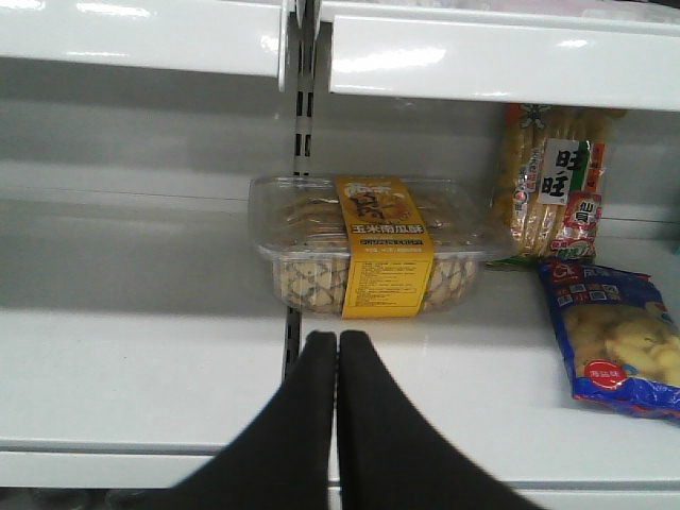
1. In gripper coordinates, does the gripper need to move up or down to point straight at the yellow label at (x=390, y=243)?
The gripper should go down.
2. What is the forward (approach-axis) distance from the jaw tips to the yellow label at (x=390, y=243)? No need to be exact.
Looks like 315 millimetres.
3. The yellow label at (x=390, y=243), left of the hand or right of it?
Right, judging by the image.
